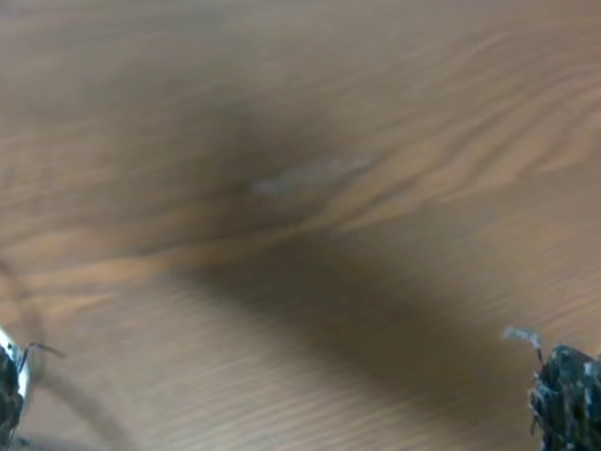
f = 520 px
(1) Please tell me the depth of the spot at pixel [531, 338] as seen from the camera.
[A] 58 centimeters
[B] 33 centimeters
[C] 173 centimeters
[D] 100 centimeters
Solution: B
(2) Quick one: depth of the spot at pixel [10, 74]?
[A] 35 centimeters
[B] 75 centimeters
Solution: A
(3) Estimate the camera's range to the spot at pixel [8, 7].
[A] 19 centimeters
[B] 37 centimeters
Solution: B
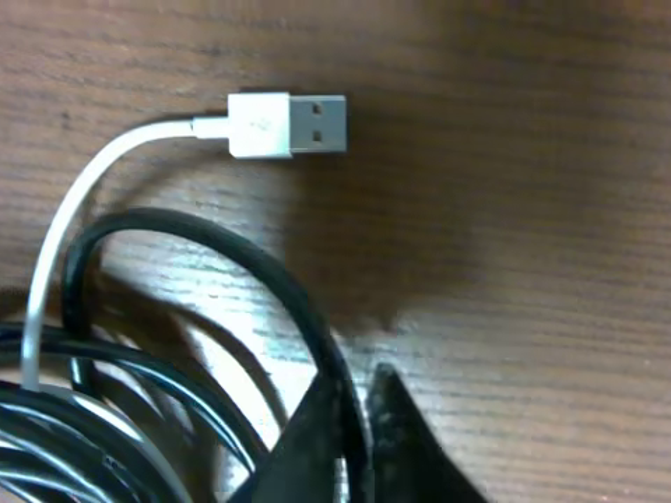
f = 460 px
(4) Please tell me the depth of the spot at pixel [248, 74] as seen from the camera.
[A] 10 centimeters
[B] 23 centimeters
Solution: A
(5) Quick one: depth of the spot at pixel [452, 263]?
[A] 7 centimeters
[B] 11 centimeters
Solution: B
(6) Estimate the camera's range to the spot at pixel [165, 176].
[A] 8 centimeters
[B] 5 centimeters
[C] 11 centimeters
Solution: C
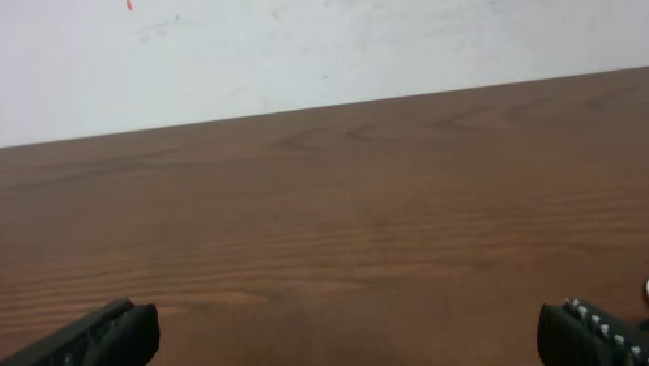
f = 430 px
(7) Please tell me the depth of the spot at pixel [79, 25] as seen from the camera.
[A] 19 centimeters
[B] 32 centimeters
[C] 54 centimeters
[D] 91 centimeters
Solution: C
(8) Quick one: depth of the spot at pixel [150, 38]?
[A] 55 centimeters
[B] 28 centimeters
Solution: A
(9) Estimate the camera's range to the spot at pixel [123, 232].
[A] 42 centimeters
[B] 115 centimeters
[C] 69 centimeters
[D] 25 centimeters
Solution: A
